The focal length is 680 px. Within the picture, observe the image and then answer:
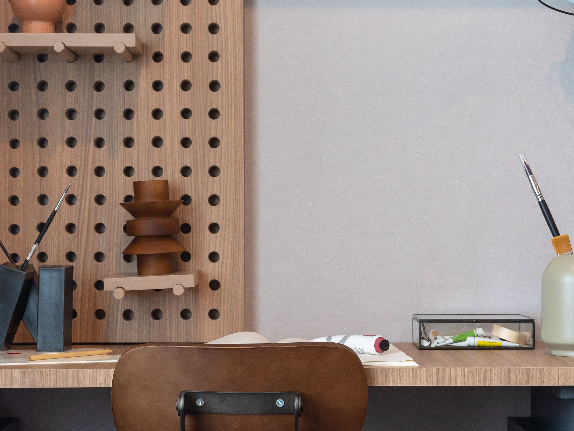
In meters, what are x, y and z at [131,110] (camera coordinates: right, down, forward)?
(-0.35, -0.23, 1.55)

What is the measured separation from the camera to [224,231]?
1.53 metres

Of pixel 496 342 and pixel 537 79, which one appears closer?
pixel 496 342

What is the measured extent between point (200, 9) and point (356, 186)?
20.9 inches

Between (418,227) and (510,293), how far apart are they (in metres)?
0.26

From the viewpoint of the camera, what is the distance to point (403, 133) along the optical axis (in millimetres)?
1600

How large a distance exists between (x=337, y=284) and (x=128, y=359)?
2.26ft

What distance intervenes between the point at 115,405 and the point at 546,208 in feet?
2.88

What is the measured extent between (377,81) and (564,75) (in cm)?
43

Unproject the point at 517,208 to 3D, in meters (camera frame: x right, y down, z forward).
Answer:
(0.53, -0.02, 1.59)

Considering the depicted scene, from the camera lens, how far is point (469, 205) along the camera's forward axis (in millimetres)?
1593

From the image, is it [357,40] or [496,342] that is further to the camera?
[357,40]

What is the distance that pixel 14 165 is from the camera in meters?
1.53

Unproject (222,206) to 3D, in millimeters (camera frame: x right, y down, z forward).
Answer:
(-146, -19, 1534)

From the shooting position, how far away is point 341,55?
1.61 meters

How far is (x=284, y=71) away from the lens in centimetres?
161

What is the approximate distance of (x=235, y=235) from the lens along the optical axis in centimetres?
153

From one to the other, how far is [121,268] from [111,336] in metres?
0.15

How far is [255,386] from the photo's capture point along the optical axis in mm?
975

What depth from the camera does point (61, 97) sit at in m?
1.55
